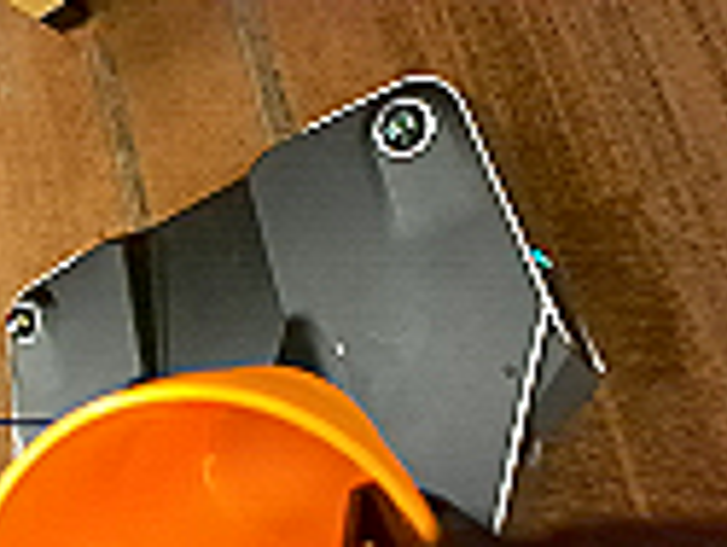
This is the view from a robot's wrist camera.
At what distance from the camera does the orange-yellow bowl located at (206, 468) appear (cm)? Approximately 16.2 cm.
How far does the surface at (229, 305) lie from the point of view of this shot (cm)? Approximately 54.5 cm.
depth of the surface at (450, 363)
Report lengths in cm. Approximately 42.4 cm.
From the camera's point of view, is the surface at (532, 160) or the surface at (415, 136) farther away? The surface at (532, 160).
